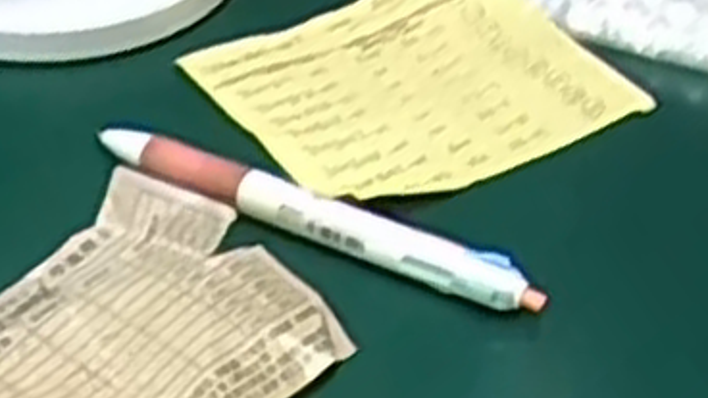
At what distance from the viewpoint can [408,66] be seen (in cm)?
49.8

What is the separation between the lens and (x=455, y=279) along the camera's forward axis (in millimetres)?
397

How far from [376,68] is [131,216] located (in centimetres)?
12.3

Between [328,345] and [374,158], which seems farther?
[374,158]

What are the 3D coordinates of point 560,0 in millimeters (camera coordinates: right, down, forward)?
(75, -71, 518)

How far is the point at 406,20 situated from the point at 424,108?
4.9cm

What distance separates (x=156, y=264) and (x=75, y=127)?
10.4cm

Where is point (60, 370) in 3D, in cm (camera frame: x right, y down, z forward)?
(-7.6, 4.4, 36.4)

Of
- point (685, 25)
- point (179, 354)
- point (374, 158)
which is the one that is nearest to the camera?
point (179, 354)

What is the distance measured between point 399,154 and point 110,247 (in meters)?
0.103

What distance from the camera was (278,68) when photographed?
1.599ft

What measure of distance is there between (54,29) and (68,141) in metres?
0.039

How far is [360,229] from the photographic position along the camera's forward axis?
407 mm

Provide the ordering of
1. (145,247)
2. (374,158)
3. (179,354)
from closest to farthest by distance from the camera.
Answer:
1. (179,354)
2. (145,247)
3. (374,158)

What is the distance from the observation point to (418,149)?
18.09 inches

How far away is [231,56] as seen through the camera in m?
0.493

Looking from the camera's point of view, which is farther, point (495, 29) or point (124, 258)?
point (495, 29)

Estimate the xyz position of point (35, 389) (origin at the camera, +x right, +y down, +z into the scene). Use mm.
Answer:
(-81, 48, 359)

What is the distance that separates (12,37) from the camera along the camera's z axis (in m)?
0.484

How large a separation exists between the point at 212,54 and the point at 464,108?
0.293ft

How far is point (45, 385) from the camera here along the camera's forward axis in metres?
0.359

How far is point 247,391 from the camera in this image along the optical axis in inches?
14.01
